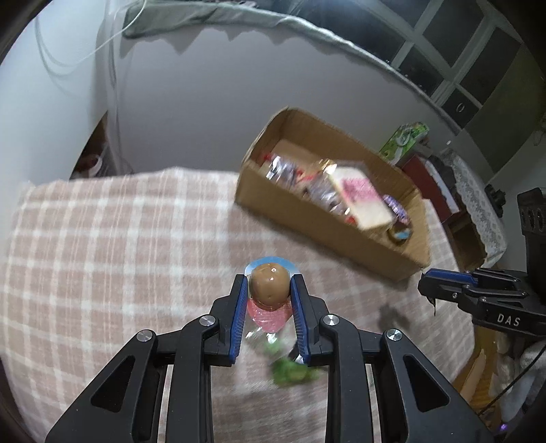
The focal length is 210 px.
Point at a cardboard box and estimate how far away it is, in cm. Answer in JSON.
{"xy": [294, 134], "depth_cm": 30.9}
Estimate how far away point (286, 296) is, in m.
0.12
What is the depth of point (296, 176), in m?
0.24
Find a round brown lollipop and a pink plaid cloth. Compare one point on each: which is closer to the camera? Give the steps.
Round brown lollipop: at (270, 279), depth ≈ 11.7 cm
Pink plaid cloth: at (109, 259), depth ≈ 16.0 cm
Comparison: 11.7 < 16.0
Closer to the camera: round brown lollipop
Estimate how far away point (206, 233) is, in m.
0.21
